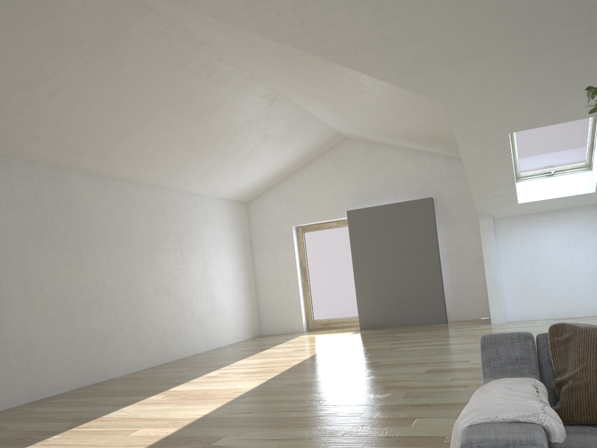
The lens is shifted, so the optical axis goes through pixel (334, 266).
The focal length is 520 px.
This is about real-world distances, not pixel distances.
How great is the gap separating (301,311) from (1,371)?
572 centimetres

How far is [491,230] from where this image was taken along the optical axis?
26.7ft

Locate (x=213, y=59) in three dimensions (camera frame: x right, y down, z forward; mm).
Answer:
(-1385, -2383, 5939)

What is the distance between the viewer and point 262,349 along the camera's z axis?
27.3 ft

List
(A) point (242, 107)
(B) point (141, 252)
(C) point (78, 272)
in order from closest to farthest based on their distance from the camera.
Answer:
1. (C) point (78, 272)
2. (A) point (242, 107)
3. (B) point (141, 252)

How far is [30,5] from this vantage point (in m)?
4.22

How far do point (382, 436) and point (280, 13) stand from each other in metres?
3.71

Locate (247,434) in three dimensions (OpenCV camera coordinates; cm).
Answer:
(-59, 113, 350)

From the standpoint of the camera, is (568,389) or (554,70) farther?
(554,70)

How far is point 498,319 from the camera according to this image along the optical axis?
8.14m

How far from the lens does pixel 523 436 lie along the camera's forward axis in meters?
1.27

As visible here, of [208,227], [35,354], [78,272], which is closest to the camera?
[35,354]

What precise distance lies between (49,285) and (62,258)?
384 mm

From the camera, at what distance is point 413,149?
9441 mm

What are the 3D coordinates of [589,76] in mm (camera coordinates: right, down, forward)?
(2607, -1947, 5281)

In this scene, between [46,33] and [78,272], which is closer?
[46,33]

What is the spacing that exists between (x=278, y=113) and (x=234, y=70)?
1558 millimetres

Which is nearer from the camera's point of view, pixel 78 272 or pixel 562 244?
pixel 78 272

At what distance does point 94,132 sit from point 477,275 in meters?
6.45

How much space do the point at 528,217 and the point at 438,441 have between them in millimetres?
5998

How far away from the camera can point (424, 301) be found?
924 cm

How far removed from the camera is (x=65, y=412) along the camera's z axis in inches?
196

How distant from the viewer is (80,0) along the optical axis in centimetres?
439
